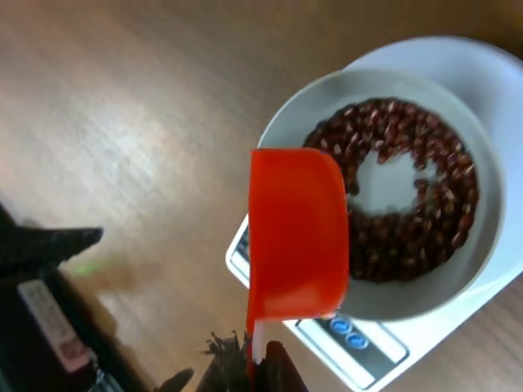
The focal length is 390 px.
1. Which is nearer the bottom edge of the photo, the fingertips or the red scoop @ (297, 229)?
the fingertips
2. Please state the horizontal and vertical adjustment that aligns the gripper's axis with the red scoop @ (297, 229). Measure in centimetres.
right 1.1 centimetres, then up 2.2 centimetres
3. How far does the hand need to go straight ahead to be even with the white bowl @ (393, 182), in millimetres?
132 millimetres
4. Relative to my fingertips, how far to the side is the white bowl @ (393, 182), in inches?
right 2.9 inches
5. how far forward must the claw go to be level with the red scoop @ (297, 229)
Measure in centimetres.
2.7 centimetres
